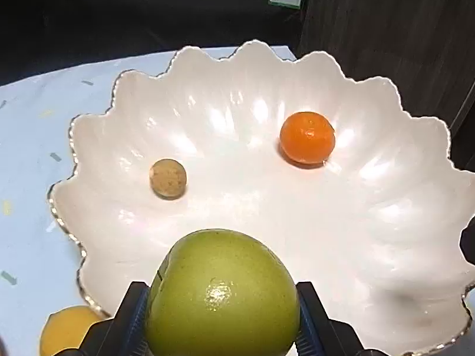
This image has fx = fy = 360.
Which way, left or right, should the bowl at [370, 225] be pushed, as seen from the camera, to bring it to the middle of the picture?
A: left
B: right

A: left

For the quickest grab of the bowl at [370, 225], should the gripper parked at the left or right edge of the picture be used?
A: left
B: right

B: right

